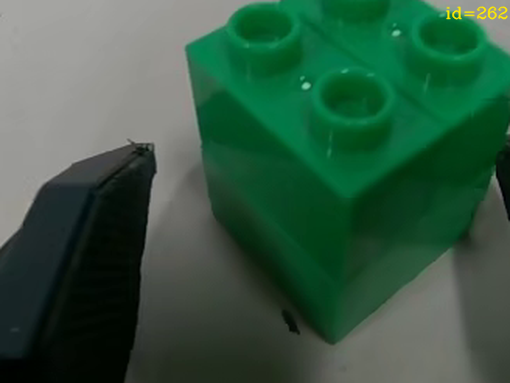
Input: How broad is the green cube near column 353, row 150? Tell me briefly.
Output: I'd estimate 1.9 inches.
